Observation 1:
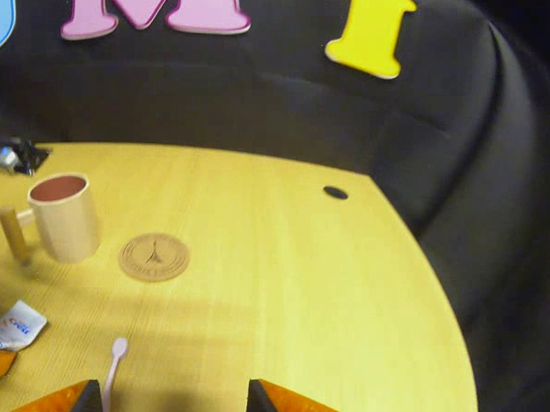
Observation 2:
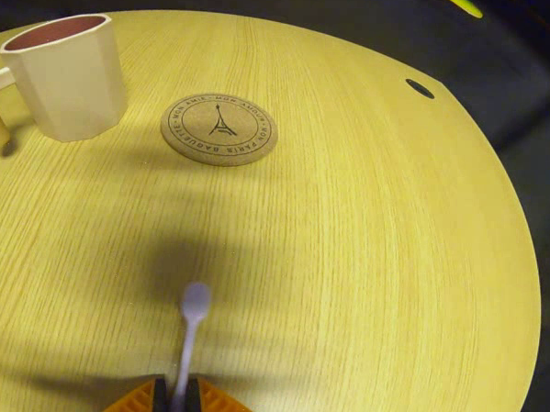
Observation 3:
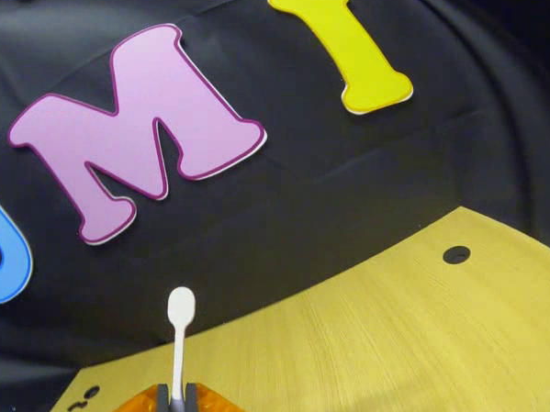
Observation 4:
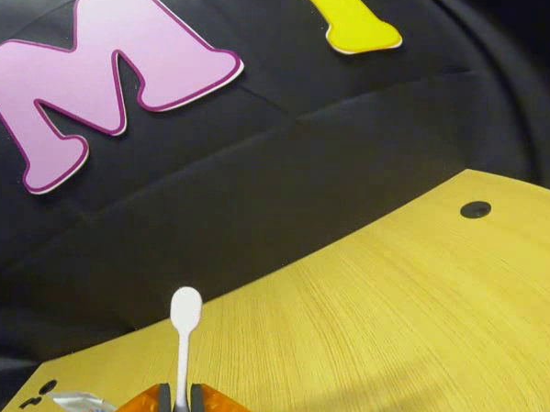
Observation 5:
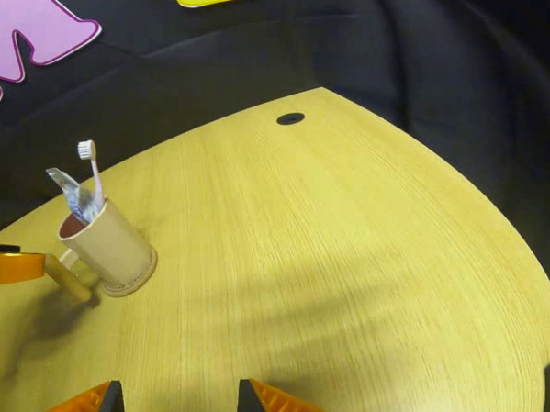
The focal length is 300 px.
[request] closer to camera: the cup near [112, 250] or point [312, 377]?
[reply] point [312, 377]
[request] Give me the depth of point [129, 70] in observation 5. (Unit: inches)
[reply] around 18.6 inches
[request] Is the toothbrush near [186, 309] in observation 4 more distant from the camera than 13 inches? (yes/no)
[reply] no
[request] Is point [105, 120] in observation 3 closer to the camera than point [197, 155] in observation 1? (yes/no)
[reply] yes
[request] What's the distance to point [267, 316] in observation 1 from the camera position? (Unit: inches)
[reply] around 11.4 inches
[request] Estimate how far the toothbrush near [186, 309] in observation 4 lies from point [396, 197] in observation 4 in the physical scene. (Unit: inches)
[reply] around 17.2 inches
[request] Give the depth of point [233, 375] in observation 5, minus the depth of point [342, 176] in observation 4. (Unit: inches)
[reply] -10.2 inches
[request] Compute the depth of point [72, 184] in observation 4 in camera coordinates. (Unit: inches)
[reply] around 13.3 inches
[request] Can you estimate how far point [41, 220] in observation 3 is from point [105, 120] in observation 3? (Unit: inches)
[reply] around 9.1 inches
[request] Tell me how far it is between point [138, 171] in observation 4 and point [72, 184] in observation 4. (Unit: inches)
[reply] around 3.8 inches
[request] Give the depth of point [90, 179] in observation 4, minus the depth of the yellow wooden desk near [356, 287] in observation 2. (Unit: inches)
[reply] 6.5 inches
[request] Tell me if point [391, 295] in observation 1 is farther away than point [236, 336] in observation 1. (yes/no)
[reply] yes
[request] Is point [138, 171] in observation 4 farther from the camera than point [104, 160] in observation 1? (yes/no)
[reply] no
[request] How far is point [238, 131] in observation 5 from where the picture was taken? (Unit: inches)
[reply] around 21.1 inches
